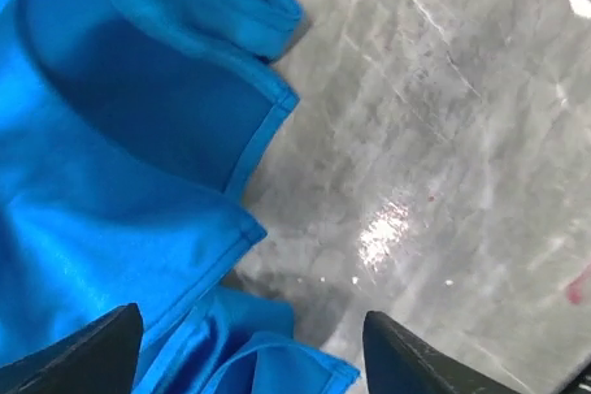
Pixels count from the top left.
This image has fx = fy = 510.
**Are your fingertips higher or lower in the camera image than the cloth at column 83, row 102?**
lower

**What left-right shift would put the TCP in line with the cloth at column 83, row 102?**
left: 53 millimetres

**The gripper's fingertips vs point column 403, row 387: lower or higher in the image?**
higher

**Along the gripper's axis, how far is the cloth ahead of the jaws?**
roughly 56 millimetres

